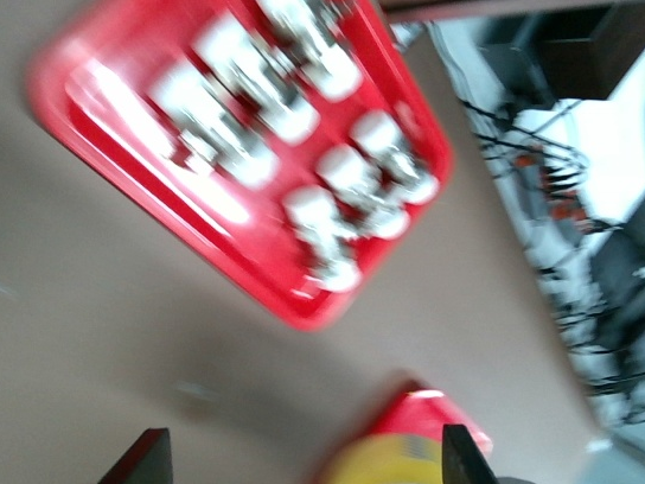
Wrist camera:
the surface at (540, 259) camera range (millimetres) = 726
viewer distance to the surface at (153, 357) (millimetres) = 439
the surface at (191, 401) z-depth (millimetres) = 474
the surface at (421, 202) depth from viewpoint (millimetres) = 516
